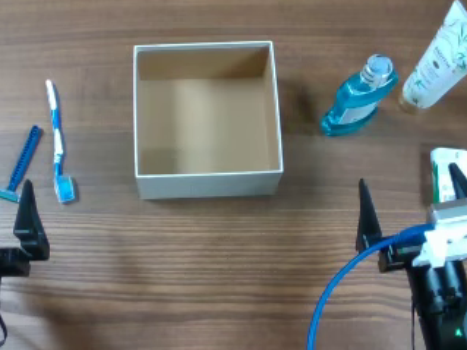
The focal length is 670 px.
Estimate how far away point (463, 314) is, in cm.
59.4
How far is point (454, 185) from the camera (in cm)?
74.0
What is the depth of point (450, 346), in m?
0.629
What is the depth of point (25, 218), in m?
0.701
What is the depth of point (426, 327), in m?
0.676
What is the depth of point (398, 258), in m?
0.681
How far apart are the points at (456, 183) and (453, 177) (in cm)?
0.7
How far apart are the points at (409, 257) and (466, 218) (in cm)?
9.9
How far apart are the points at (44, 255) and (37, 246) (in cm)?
3.2
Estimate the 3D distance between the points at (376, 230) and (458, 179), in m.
0.113
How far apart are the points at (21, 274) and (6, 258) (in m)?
0.057
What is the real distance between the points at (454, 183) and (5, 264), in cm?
49.4
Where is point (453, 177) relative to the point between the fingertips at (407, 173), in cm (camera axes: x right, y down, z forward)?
4.9, 0.5, -0.3
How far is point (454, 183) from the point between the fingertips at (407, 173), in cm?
5.2
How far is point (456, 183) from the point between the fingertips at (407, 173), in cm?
5.3
